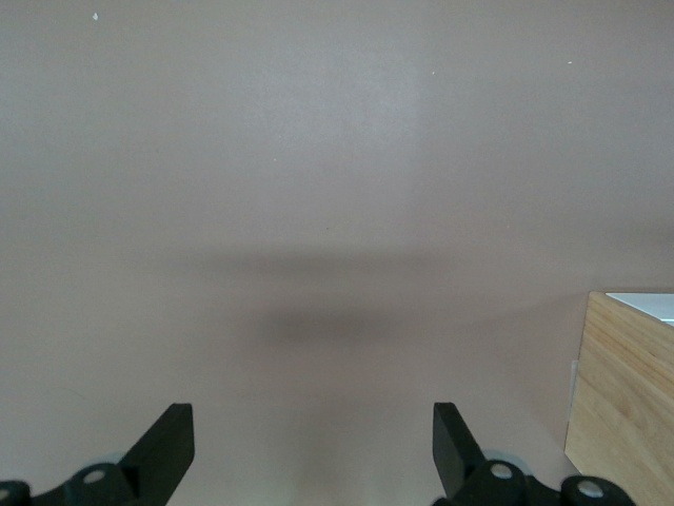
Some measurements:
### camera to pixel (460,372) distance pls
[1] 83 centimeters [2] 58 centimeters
2

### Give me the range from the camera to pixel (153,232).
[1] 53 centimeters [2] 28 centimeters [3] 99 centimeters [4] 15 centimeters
1

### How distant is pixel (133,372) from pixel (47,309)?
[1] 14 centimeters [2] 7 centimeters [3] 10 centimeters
1

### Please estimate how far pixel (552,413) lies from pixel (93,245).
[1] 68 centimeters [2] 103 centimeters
1

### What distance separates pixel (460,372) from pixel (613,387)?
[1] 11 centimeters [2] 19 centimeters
2

